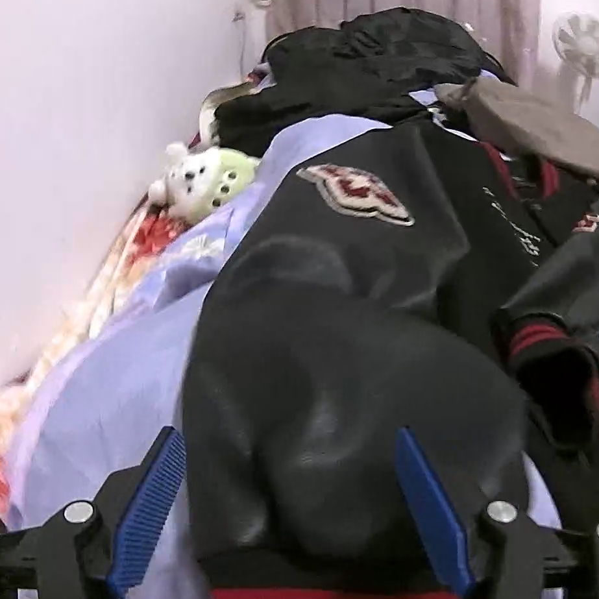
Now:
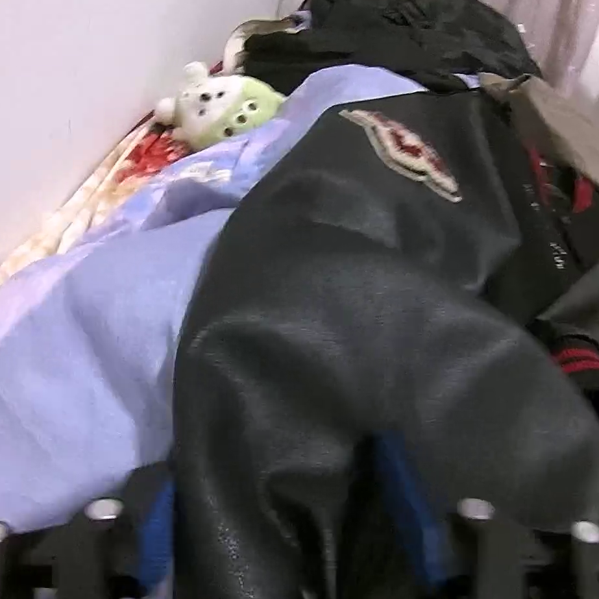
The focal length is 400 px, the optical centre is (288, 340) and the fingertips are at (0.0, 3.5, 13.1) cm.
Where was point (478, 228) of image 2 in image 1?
[427, 246]
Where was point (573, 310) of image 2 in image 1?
[536, 293]
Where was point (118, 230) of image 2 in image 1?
[138, 309]
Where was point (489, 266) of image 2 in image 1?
[439, 278]
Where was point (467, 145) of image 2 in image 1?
[413, 171]
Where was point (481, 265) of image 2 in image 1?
[432, 278]
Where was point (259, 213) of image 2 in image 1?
[227, 287]
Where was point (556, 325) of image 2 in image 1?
[514, 311]
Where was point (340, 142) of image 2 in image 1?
[294, 204]
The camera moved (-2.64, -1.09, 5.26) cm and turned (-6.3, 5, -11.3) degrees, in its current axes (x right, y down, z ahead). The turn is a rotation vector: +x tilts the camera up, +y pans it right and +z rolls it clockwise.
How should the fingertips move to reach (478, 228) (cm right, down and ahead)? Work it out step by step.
In image 1: (427, 246)
Lens distortion: too large to triangulate
Depth ≈ 22.7 cm
Right of the camera ≈ 12.1 cm
Down from the camera ≈ -7.1 cm
Offset = (right, down, depth) − fingertips = (12.1, -7.1, 22.7) − (0.0, 3.5, 13.1) = (12.1, -10.6, 9.6) cm
If I closed now, would that point be between the fingertips? no
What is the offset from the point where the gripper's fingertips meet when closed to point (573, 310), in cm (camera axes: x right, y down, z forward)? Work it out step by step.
In image 1: (536, 293)
Lens distortion: too large to triangulate
Depth ≈ 24.8 cm
Right of the camera ≈ 21.7 cm
Down from the camera ≈ -2.3 cm
Offset = (right, down, depth) − fingertips = (21.7, -2.3, 24.8) − (0.0, 3.5, 13.1) = (21.7, -5.8, 11.7) cm
If I closed now, would that point be between the fingertips? no
